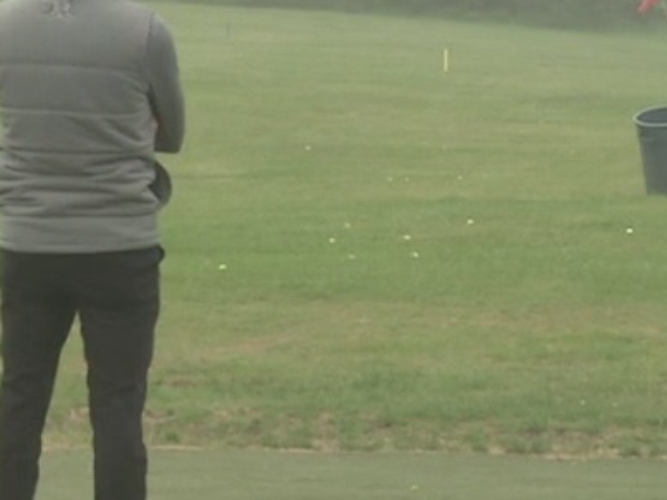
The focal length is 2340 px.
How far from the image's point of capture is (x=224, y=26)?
201 ft

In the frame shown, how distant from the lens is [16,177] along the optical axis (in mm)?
6714

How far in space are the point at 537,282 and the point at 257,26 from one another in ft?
148

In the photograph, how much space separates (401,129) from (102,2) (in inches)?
1198

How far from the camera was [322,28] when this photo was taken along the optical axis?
63.6 m

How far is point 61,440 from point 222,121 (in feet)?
89.1

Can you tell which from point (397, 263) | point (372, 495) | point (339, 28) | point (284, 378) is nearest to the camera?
point (372, 495)

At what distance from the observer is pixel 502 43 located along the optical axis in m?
63.5

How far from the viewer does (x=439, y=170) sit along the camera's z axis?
30178 millimetres

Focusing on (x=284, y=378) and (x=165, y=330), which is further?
(x=165, y=330)

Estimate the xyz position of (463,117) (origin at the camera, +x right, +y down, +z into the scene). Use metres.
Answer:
(2.18, -2.22, 39.19)

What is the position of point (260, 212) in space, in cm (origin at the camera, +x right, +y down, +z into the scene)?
(-73, -38, 2371)

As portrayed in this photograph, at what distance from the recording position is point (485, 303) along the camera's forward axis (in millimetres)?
16231

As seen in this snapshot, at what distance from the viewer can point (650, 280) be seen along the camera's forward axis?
1716 centimetres

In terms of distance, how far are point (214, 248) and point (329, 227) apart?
6.74 ft

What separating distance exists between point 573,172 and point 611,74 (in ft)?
73.0

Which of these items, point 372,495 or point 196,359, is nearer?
point 372,495

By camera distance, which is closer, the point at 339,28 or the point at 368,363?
the point at 368,363

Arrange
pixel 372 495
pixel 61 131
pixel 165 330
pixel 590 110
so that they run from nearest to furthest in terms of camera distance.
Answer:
pixel 61 131, pixel 372 495, pixel 165 330, pixel 590 110

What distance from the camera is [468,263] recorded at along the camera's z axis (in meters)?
18.4

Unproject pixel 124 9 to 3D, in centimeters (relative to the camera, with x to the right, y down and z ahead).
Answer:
(-60, -69, 669)

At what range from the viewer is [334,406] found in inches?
459

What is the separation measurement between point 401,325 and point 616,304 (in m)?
1.72
